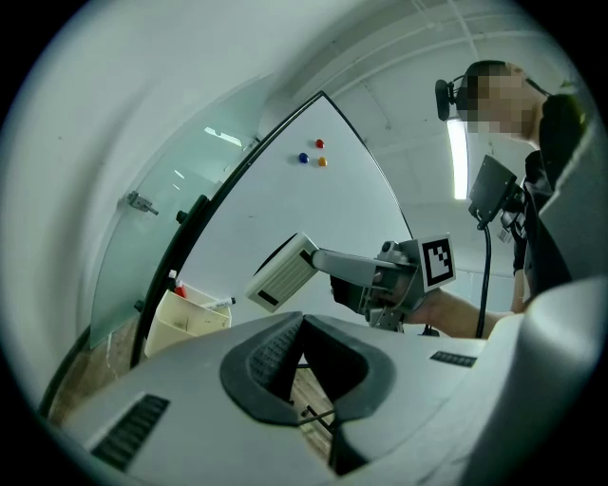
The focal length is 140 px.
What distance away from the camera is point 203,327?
0.644 feet

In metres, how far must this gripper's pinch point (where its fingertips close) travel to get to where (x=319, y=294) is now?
0.319

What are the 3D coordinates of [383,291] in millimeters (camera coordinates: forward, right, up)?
(168, 104, -65)

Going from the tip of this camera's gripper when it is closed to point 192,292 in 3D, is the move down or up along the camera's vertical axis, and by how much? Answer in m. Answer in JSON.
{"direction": "down", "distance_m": 0.045}

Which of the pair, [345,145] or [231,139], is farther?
[231,139]

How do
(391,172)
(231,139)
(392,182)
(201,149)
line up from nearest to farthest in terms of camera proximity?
1. (201,149)
2. (231,139)
3. (391,172)
4. (392,182)

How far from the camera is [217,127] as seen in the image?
35.40 inches

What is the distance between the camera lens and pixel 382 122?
1670mm

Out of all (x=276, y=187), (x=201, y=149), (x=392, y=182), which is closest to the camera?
(x=276, y=187)

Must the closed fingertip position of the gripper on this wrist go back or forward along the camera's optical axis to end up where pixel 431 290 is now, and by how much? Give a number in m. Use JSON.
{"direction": "forward", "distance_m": 0.026}

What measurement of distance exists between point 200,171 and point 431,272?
1.557 meters

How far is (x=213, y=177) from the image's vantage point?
4.075 feet

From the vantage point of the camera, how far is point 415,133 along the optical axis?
1533 millimetres

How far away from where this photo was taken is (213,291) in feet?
0.835

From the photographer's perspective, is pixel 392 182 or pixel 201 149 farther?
pixel 392 182

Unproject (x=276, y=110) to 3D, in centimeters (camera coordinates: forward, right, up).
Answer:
(162.3, -38.6, 190.9)

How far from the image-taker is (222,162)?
123.8 cm

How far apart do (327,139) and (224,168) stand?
1.385 metres

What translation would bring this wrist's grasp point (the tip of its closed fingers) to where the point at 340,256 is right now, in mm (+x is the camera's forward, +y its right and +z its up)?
(49, 34, 37)

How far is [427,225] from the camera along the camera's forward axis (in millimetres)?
2624

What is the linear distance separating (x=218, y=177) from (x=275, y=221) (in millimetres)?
1453

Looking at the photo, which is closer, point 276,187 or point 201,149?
point 276,187

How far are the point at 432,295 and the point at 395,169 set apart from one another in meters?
3.123

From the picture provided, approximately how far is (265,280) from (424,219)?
12.570 feet

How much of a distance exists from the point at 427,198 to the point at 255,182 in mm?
3696

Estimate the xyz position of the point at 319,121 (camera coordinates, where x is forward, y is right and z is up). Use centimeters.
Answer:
(38.3, 5.2, 39.6)

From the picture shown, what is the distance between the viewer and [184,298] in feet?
0.614
